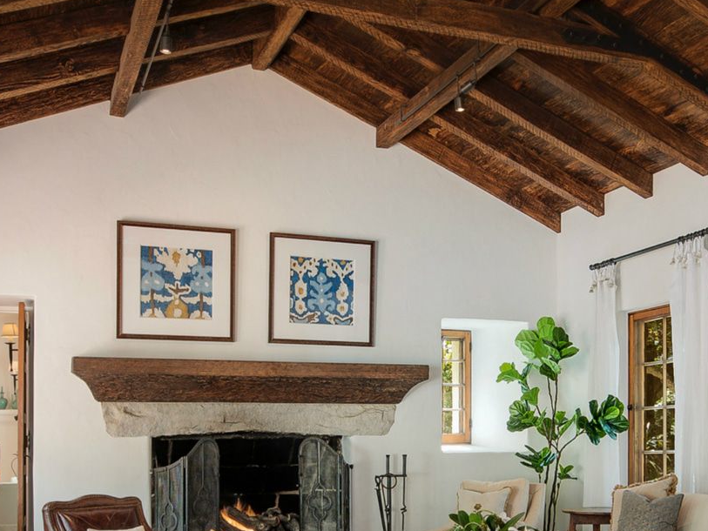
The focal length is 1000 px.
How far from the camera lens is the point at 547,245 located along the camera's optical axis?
8.49 m

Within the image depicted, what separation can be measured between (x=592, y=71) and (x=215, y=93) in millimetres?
2747

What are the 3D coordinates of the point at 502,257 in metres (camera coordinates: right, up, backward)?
(1.24, 0.05, -8.28)

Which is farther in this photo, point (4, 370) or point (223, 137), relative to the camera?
point (4, 370)

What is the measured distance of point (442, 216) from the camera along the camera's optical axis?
8136 millimetres

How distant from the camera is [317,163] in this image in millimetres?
7818

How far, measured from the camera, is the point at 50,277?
7037 millimetres

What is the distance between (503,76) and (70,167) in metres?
3.06

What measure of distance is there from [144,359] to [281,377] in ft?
3.17

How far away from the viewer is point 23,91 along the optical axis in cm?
642

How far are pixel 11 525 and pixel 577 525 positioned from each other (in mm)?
5569

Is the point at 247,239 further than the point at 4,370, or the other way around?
the point at 4,370

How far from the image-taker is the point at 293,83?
25.8ft

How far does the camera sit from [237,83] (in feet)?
25.3

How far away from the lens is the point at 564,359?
799 centimetres

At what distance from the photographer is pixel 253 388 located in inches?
282

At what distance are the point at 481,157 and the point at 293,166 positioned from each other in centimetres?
151

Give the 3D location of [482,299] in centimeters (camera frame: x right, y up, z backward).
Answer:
(106, -30, -814)

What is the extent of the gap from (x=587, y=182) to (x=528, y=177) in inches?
18.5

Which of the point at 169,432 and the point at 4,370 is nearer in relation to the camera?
the point at 169,432

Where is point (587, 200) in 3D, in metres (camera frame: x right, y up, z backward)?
(1.85, 0.49, -7.90)
